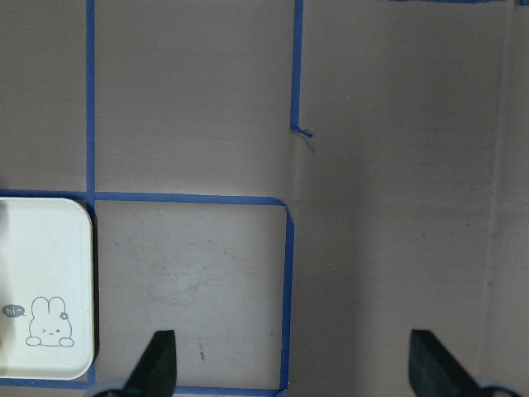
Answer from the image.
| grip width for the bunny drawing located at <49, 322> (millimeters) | 48 |
